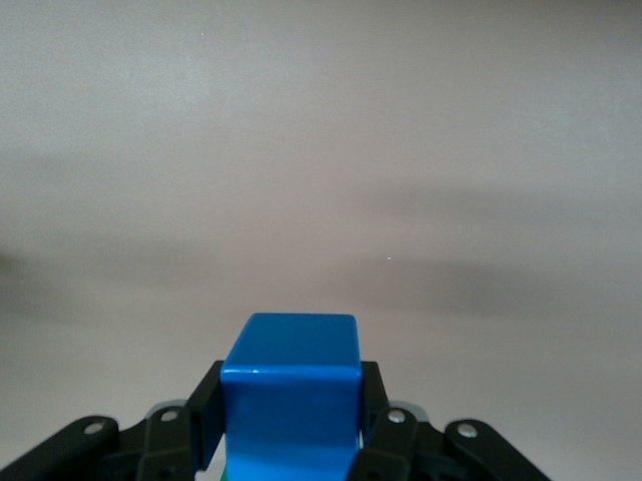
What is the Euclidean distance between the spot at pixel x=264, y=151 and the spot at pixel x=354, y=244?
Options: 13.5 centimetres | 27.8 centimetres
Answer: 13.5 centimetres
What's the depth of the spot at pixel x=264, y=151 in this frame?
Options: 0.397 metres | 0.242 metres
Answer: 0.397 metres
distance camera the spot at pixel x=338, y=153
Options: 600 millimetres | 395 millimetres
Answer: 395 millimetres
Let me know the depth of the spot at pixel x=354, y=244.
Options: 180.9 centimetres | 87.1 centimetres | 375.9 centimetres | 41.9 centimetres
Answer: 41.9 centimetres
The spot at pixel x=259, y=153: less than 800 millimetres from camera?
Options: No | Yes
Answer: Yes
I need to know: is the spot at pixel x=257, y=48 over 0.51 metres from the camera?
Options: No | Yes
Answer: No
